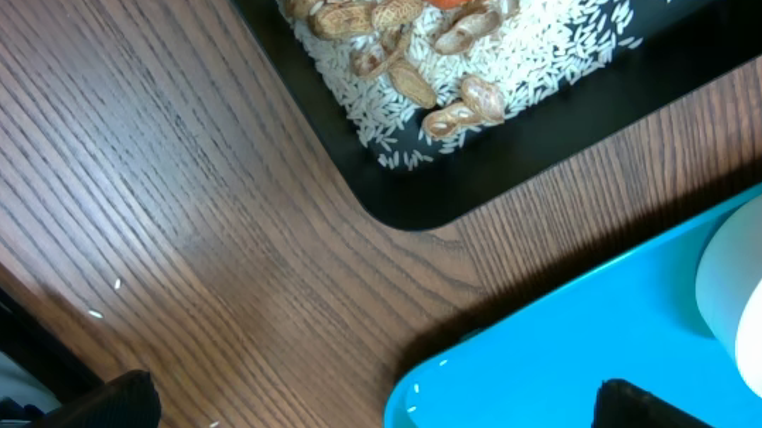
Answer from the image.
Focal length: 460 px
(1) In the end effector's frame, what's the up/down move from the current aim to the black tray at x=710, y=33? Measure in inches.
Solution: 2.6 up
(2) Measured only along the gripper's pointing direction, how far away from the fingertips is the black tray at x=710, y=33? Measure in inches. Leave out the unit.
Solution: 4.7
(3) Relative to the gripper, how far over to the left or right is the black tray at x=710, y=33? Measure in inches.
Solution: 5.0 to the right
